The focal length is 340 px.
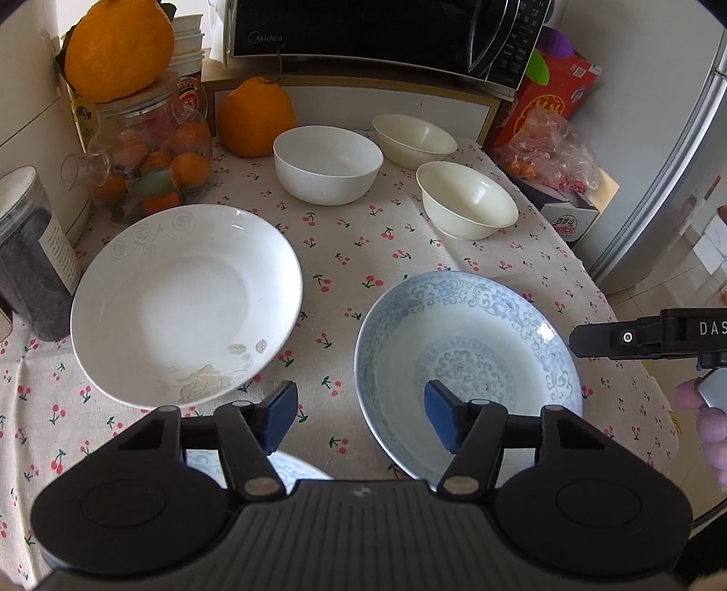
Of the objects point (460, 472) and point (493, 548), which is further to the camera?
point (460, 472)

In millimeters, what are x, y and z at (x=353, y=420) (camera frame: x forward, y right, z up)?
(205, -5, -70)

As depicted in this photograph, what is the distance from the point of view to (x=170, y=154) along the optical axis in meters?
0.256

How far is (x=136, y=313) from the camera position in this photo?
0.214 meters

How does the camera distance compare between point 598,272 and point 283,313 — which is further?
point 598,272

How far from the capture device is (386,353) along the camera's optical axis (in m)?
0.231

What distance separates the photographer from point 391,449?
17.1cm

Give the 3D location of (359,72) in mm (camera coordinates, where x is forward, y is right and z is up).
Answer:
(416, -2, 353)

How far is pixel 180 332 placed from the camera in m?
0.214

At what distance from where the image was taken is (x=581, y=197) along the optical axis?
2.249 feet

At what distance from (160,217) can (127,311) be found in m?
0.083

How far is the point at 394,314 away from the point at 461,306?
6.4 cm

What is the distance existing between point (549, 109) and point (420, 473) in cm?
81.0

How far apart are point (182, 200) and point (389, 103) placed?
0.350 meters

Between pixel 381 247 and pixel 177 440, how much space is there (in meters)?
0.259

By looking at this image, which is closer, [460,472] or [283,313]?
[460,472]

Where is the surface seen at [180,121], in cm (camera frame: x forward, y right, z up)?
(24.4, -16.7, 17.3)

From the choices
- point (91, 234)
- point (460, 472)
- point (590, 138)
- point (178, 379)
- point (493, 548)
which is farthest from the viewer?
point (590, 138)

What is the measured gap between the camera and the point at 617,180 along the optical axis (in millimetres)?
619

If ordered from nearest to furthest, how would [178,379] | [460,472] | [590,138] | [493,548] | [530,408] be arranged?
[493,548] → [460,472] → [178,379] → [530,408] → [590,138]

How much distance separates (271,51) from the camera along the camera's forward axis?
29.7cm

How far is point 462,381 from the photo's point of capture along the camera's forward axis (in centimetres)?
22.9

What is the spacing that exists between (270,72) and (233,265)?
315 mm
